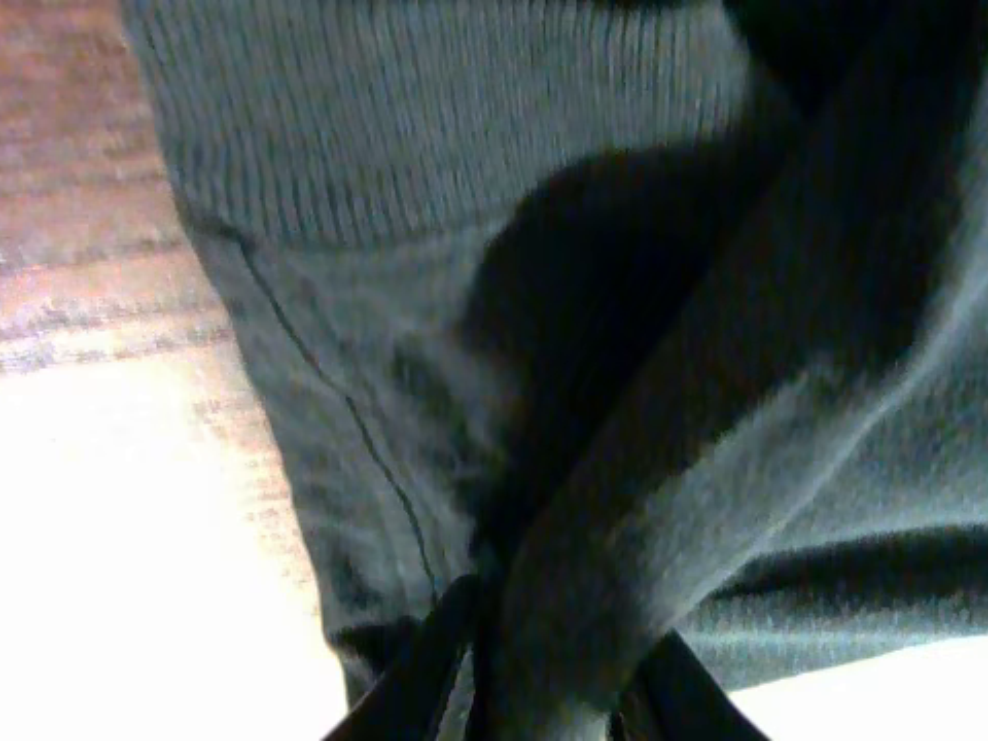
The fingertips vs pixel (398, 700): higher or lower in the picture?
higher

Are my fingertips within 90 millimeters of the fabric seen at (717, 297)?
yes

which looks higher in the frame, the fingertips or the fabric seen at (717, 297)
the fabric seen at (717, 297)

